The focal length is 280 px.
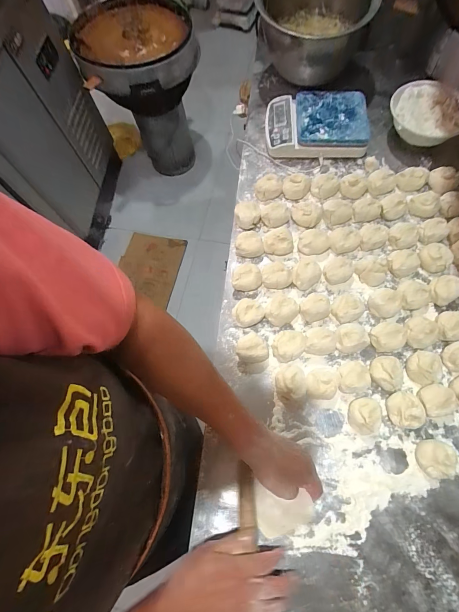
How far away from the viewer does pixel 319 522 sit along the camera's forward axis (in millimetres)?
364

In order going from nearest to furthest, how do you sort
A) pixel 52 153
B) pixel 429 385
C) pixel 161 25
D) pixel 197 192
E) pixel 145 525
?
1. pixel 145 525
2. pixel 429 385
3. pixel 161 25
4. pixel 52 153
5. pixel 197 192

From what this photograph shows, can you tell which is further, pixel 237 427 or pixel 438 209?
pixel 438 209

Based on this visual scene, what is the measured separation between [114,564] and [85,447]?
14.4 cm

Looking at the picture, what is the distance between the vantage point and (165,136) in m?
1.453

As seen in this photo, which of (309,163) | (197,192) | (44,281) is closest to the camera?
(44,281)

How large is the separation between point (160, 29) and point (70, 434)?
1.294 m

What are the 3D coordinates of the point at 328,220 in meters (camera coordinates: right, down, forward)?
(0.196, -0.160, 0.557)

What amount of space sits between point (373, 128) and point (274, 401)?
623 mm

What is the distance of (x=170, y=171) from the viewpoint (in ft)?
5.247

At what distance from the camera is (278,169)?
63.6cm

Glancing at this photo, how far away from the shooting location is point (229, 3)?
121.7cm

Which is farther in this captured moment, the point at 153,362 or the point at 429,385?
the point at 429,385

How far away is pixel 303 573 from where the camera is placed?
34.4 centimetres

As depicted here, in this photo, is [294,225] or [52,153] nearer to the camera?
[294,225]

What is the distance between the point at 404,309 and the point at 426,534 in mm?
341

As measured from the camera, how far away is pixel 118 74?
3.399 feet

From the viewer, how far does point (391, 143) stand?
62.6cm

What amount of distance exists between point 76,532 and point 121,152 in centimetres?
164.9

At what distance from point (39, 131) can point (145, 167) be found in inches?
17.76

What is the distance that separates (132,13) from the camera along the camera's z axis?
99.3cm

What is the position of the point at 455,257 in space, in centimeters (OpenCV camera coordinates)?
(39.8, -8.2, 47.4)

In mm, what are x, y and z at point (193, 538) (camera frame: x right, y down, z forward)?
(-50, 335, 378)
